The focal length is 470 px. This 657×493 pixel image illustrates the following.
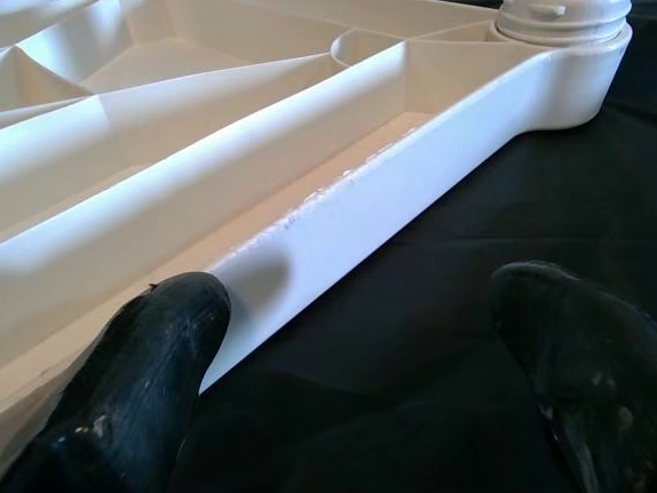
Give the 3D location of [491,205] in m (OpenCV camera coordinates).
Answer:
(0.057, -0.014, 0.160)

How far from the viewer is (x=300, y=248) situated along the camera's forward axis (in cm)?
11.2

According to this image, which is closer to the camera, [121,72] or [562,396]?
[562,396]

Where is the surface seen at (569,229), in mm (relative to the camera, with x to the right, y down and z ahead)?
(78, -6, 150)

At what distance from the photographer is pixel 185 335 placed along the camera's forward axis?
76mm

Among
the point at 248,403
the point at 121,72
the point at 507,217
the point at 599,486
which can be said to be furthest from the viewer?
the point at 121,72

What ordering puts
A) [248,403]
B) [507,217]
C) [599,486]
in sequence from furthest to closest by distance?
[507,217] → [248,403] → [599,486]

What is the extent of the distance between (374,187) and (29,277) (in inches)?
3.53

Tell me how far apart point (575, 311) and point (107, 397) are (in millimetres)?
70

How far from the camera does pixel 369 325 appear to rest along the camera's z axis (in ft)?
0.42

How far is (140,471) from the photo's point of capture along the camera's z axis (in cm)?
6.3

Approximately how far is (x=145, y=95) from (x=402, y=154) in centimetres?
10.3

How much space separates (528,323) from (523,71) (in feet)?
0.34

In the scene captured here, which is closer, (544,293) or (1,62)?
(544,293)

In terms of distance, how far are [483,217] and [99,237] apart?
0.12 meters

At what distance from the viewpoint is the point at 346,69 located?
0.17 metres

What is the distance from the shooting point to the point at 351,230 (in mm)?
122

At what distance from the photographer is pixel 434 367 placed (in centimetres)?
11.6

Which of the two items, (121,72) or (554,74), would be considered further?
(121,72)

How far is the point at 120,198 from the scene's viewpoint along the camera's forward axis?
0.399 ft

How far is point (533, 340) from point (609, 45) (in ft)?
0.43

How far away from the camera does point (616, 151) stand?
18.3 centimetres

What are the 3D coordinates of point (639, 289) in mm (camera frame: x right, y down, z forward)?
(85, 12, 126)
